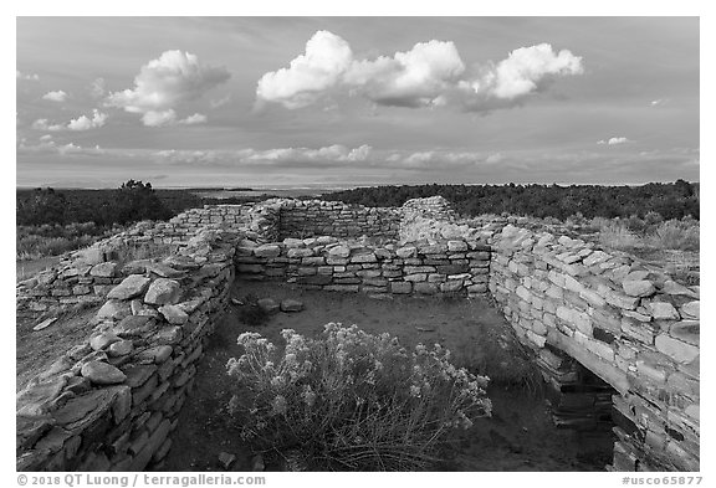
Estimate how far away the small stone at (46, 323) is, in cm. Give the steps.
Endpoints: (34, 331), (57, 316)
Physical size ≈ 37.7 cm
Size in pixels = √((57 − 34)² + (331 − 316)²) = 27 px
Focal length ≈ 490 px
Depth = focal length × physical size / size in pixels = 490 × 37.7 / 27 = 684.2 cm
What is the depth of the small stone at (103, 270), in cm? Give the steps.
Endpoints: (90, 270), (116, 270)
Physical size ≈ 38.9 cm
Size in pixels = 116 − 90 = 26 px
Depth = focal length × physical size / size in pixels = 490 × 38.9 / 26 = 733.1 cm
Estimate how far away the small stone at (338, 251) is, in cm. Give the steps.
Endpoints: (328, 251), (350, 252)
Physical size ≈ 34.9 cm
Size in pixels = √((350 − 328)² + (252 − 251)²) = 22 px
Depth = focal length × physical size / size in pixels = 490 × 34.9 / 22 = 777.3 cm
